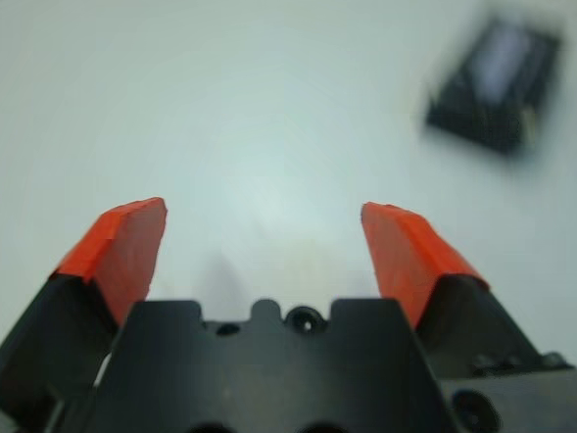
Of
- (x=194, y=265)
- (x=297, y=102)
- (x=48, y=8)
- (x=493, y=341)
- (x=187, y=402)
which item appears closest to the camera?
(x=187, y=402)

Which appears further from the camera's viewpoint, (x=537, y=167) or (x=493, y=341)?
(x=537, y=167)

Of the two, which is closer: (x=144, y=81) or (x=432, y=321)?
(x=432, y=321)

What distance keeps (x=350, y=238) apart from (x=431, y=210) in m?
0.06

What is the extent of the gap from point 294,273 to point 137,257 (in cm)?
9.7

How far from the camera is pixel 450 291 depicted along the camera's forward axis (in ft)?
0.25

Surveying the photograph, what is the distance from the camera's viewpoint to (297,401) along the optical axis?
44mm

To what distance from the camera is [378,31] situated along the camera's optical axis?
27.0cm

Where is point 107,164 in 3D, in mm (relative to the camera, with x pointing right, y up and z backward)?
(-135, 39, -212)

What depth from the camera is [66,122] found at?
0.23 m

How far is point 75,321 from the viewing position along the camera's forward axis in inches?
2.71

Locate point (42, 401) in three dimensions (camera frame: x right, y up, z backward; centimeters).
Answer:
(-5.1, -3.9, -5.5)

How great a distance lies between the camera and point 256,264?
17.7 cm

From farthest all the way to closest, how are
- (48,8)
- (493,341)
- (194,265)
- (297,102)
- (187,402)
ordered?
1. (48,8)
2. (297,102)
3. (194,265)
4. (493,341)
5. (187,402)

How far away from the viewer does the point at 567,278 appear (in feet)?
0.56

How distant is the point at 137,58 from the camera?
26.5cm

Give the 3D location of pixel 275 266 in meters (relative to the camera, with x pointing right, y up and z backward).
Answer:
(-0.008, -0.031, -0.177)

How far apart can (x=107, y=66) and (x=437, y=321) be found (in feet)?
1.04

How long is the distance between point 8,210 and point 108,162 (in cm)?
7.7

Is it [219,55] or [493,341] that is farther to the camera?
[219,55]

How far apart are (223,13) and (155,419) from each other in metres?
0.34

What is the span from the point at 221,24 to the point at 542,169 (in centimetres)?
28.4

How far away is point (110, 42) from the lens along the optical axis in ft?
0.91
